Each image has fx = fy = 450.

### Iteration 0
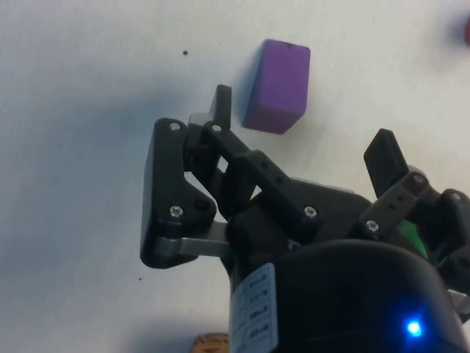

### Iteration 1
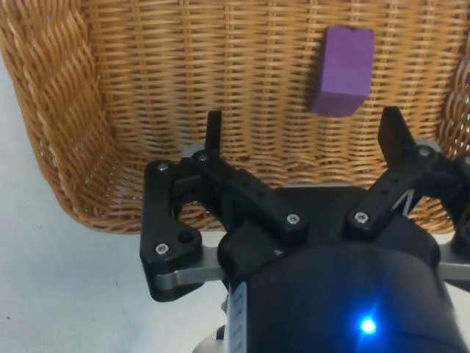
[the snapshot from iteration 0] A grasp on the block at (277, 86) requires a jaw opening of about 1.2 inches.
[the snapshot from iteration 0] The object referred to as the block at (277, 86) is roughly 2.2 inches long.
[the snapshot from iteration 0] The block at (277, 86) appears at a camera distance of 10.1 inches.
